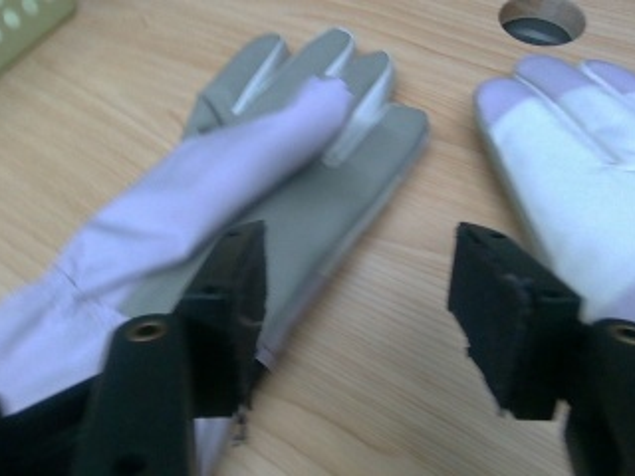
**How far does the surface at (x=467, y=286) lie from the point of view of this shot?**
I'd estimate 9 centimetres.

**I wonder if the surface at (x=510, y=54) is further away from the camera than the surface at (x=421, y=322).**
Yes

**In three-dimensional space, how far apart are the surface at (x=387, y=197) and the surface at (x=421, y=322)?**
About 6 centimetres apart.

**Next, the distance between the surface at (x=108, y=141) and the surface at (x=510, y=54).**
24 centimetres

**From the camera, how far is the surface at (x=387, y=197)?**
Estimated at 21 centimetres.

**Quick one: the surface at (x=378, y=403) or the surface at (x=108, y=141), which is farther out from the camera?**
The surface at (x=108, y=141), it's more distant.

**Distance of the surface at (x=346, y=379) from camera < 10 centimetres?**
No

**what's the real distance the surface at (x=467, y=286) to the surface at (x=346, y=379)**
It's about 9 centimetres.

